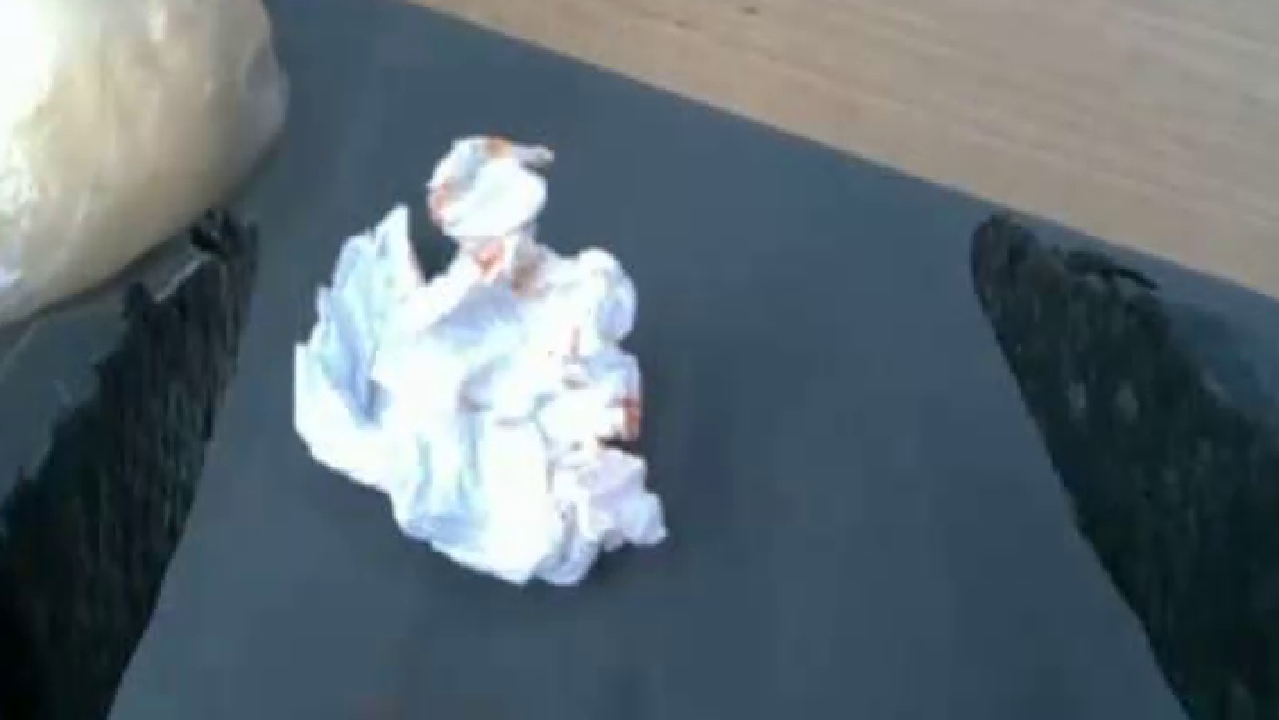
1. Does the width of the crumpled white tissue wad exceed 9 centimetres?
Nope.
